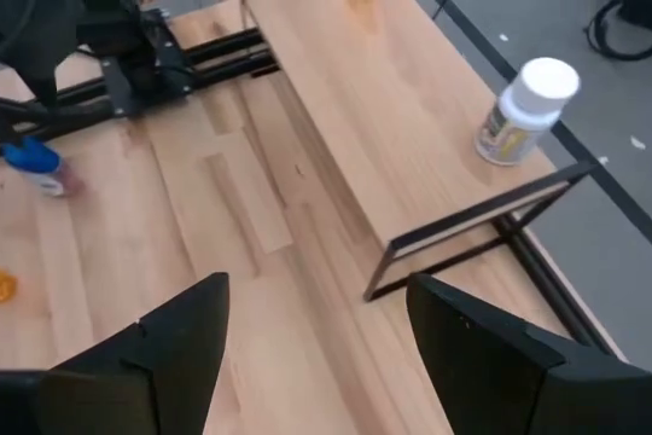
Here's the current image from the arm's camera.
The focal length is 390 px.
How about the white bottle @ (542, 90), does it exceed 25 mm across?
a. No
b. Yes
b

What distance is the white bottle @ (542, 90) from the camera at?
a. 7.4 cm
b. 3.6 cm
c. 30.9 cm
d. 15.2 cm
c

